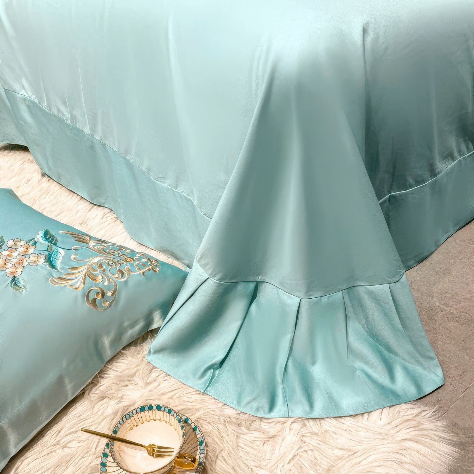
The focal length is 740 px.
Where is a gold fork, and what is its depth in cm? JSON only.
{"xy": [150, 448], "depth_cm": 99.9}
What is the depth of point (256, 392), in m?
1.099
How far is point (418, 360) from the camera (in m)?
1.126
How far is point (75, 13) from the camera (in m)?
1.252
